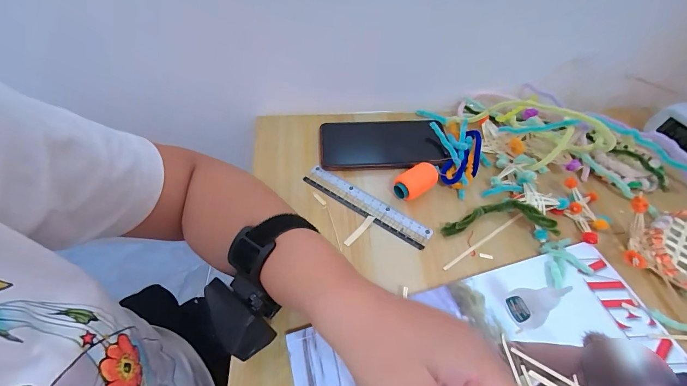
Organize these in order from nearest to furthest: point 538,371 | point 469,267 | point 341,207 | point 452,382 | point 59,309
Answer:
point 452,382, point 59,309, point 538,371, point 469,267, point 341,207

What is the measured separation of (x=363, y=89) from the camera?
430 mm

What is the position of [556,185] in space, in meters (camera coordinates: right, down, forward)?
(0.259, -0.010, 0.377)

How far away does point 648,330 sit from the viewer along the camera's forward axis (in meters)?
0.278

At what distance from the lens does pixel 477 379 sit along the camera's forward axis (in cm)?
15.0

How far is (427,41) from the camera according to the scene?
1.121ft

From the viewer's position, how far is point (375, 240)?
1.091 ft

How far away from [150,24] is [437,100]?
394 mm

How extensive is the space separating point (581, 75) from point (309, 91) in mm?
388

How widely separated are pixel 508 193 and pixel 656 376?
196 millimetres

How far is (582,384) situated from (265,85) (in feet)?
1.526

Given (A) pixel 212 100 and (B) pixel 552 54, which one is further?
(A) pixel 212 100

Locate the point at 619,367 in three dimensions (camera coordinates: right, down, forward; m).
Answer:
(0.231, 0.146, 0.261)

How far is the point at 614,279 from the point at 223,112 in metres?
0.542

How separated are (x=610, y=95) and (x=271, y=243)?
54.6 cm

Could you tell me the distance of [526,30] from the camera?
36.9cm

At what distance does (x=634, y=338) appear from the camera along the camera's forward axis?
27.4cm

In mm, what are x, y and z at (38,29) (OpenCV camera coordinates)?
(-402, -215, 410)

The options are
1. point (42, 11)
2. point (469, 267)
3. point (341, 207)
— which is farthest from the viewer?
point (42, 11)

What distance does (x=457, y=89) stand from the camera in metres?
0.457

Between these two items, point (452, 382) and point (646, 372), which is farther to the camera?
point (646, 372)

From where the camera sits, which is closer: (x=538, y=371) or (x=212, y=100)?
(x=538, y=371)

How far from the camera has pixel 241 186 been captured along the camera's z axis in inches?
11.09
